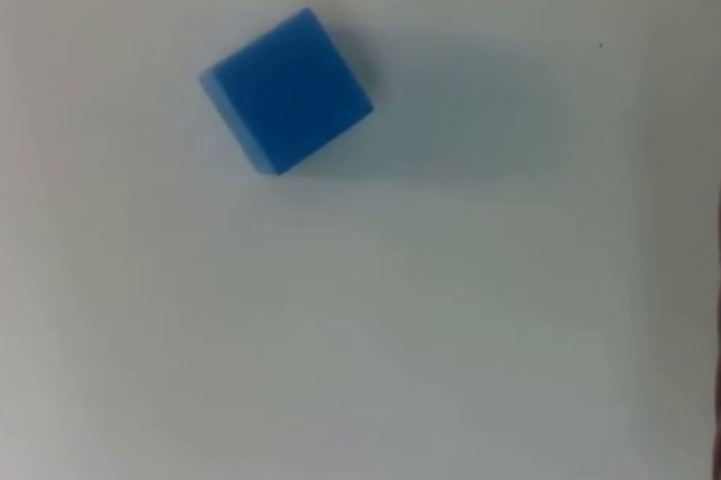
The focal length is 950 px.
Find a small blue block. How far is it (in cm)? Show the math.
Pixel: (287, 94)
Edge pixels: (232, 130), (343, 59)
Span in the image = √((343 − 232)² + (130 − 59)²) = 132 px
True span ≈ 3.4 cm
Distance from the camera = focal length × true span ÷ span in the image = 950 × 3.4 ÷ 132 = 24.5 cm
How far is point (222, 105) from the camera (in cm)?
24.6
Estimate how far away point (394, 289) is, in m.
0.28
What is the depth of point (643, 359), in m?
0.31
